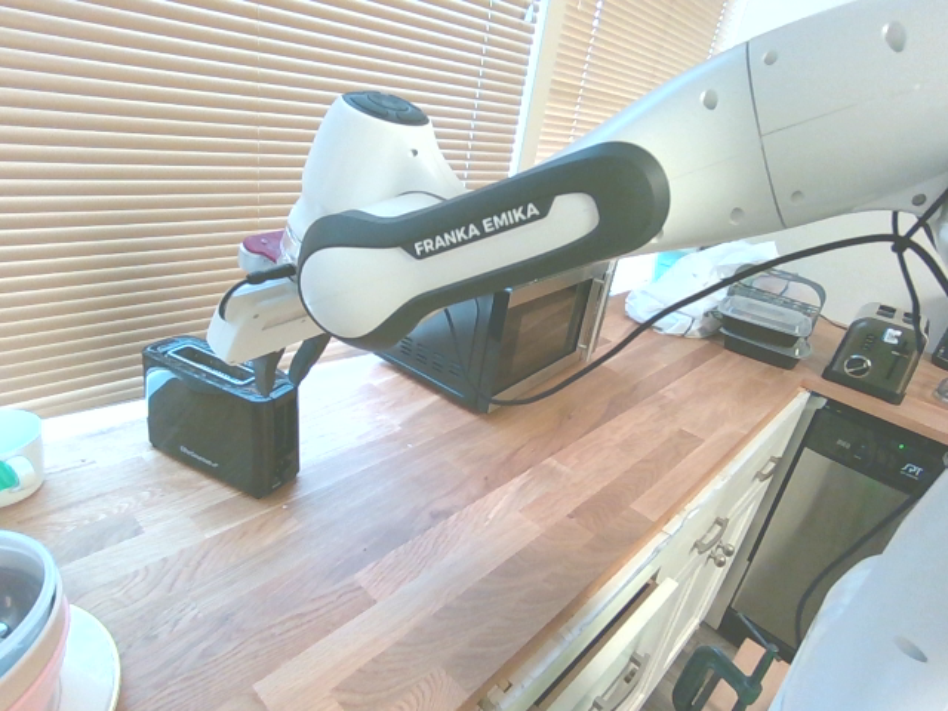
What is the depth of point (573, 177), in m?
0.324
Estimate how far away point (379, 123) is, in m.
0.437
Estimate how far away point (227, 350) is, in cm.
52.3
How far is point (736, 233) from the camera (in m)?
0.353
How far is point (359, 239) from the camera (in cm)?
38.2
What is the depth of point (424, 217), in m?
0.364
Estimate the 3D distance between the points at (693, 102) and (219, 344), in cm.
42.2
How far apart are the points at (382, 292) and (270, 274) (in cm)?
17.2
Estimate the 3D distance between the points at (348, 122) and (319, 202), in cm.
6.9
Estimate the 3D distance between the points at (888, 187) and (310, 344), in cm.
53.0
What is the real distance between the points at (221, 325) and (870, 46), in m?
0.488
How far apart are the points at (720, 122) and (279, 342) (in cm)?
42.4
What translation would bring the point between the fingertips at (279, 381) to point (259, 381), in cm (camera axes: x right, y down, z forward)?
-0.9, -0.2, -3.6
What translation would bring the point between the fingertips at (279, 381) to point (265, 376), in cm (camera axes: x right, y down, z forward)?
0.3, -0.7, -5.2
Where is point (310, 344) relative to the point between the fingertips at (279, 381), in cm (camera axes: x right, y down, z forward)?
4.1, -4.2, -1.9
